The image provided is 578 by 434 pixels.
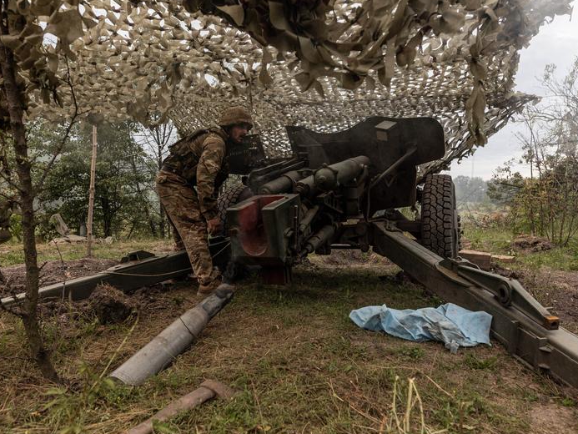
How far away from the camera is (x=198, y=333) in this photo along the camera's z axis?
9.15 feet

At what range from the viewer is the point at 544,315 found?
2.40 metres

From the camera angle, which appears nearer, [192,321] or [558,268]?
[192,321]

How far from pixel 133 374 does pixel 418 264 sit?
7.72 ft

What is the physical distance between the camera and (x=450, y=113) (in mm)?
4635

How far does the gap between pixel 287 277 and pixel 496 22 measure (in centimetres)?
230

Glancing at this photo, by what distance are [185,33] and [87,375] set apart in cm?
244

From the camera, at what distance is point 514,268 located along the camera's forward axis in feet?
18.0

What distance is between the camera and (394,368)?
2.29m

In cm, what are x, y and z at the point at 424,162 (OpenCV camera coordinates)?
(136, -55, 436)

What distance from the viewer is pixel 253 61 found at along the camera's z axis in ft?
12.3

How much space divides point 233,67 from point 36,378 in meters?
2.89

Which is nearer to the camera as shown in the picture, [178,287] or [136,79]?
[136,79]

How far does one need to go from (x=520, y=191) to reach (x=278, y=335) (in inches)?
338

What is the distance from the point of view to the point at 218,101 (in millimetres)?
4717

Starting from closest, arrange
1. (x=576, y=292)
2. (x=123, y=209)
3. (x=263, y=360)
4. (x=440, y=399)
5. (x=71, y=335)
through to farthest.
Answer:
(x=440, y=399) → (x=263, y=360) → (x=71, y=335) → (x=576, y=292) → (x=123, y=209)

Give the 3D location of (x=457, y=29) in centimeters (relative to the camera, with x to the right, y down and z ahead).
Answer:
(66, -74, 171)

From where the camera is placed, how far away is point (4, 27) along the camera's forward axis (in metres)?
1.88

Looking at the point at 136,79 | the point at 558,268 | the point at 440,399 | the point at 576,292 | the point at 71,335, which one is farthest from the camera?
the point at 558,268

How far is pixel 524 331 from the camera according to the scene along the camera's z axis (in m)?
2.51

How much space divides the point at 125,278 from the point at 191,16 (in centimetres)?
219

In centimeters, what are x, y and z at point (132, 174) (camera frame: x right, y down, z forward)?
(-576, -158, 1580)

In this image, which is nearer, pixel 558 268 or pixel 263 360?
pixel 263 360
